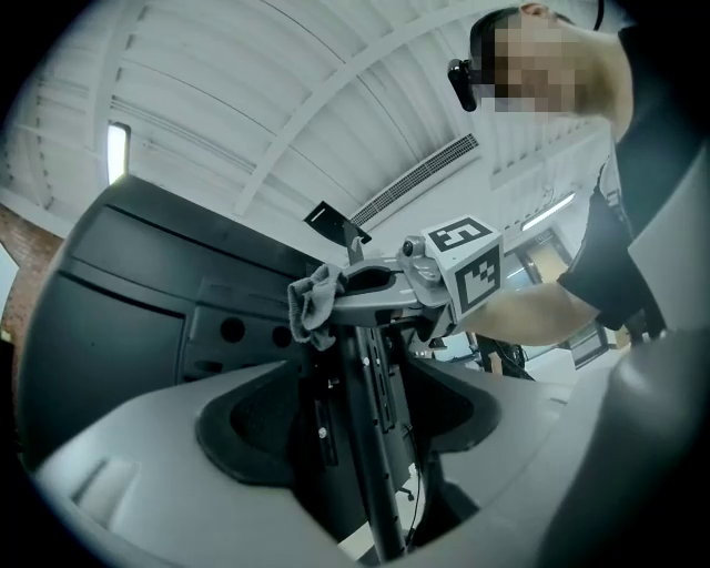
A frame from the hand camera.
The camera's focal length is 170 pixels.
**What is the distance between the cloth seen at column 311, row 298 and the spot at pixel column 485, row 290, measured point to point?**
About 17cm, straight-line.

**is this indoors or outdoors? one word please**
indoors

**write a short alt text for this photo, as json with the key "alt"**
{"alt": "fisheye view of a person in a dark top holding a gripper device that pinches a grey cloth, under a white ceiling"}

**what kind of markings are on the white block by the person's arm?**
it has black and white square marker patterns on its faces.

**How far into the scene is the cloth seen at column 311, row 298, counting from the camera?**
About 15cm from the camera.

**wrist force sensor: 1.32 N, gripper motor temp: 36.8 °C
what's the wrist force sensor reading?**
the wrist force sensor reads 1.32 N.

